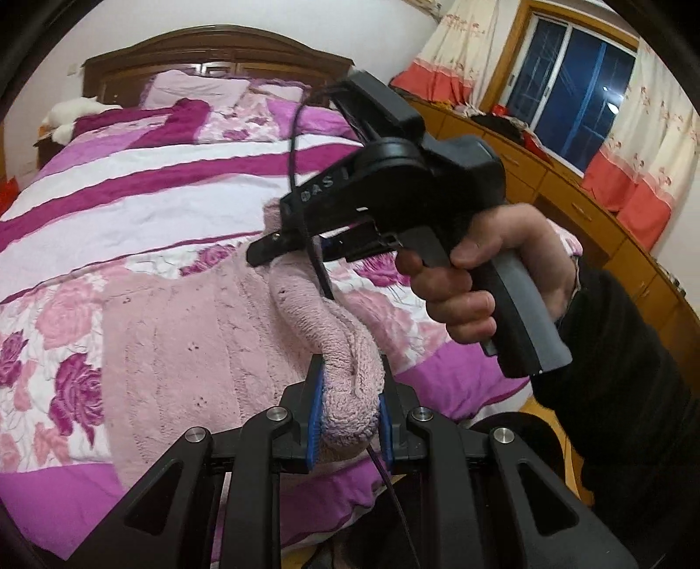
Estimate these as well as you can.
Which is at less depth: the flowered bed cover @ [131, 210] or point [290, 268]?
point [290, 268]

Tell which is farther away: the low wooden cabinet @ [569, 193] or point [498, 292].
the low wooden cabinet @ [569, 193]

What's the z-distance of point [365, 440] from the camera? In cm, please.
9.5 cm

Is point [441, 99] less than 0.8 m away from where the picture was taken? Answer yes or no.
no

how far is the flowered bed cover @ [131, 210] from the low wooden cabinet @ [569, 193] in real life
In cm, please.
181.5 cm

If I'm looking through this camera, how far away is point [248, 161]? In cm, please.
58.4 cm

